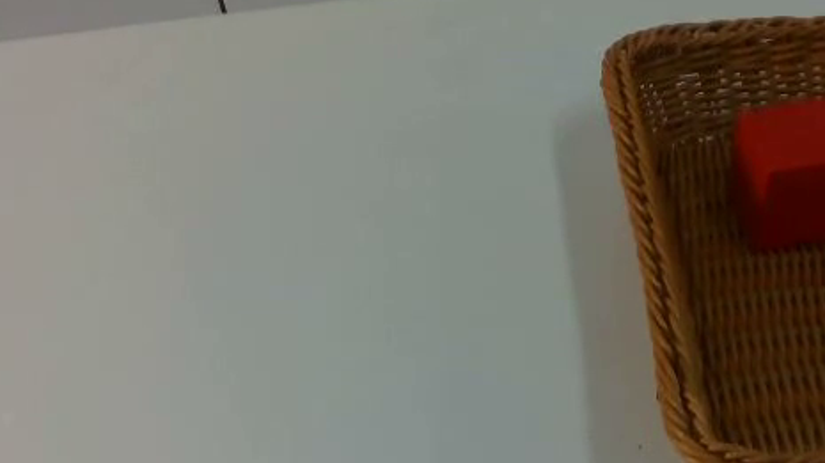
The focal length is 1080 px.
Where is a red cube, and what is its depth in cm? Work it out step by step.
Pixel: (799, 151)
Edge pixels: (796, 101), (805, 242)
Size in pixels = √((805 − 796)² + (242 − 101)²) = 141 px
Actual size ≈ 6.7 cm
Distance = focal length × actual size ÷ size in pixels = 1080 × 6.7 ÷ 141 = 51.3 cm
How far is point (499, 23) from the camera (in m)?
0.694
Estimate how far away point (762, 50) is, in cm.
56.8
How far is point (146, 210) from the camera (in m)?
0.586
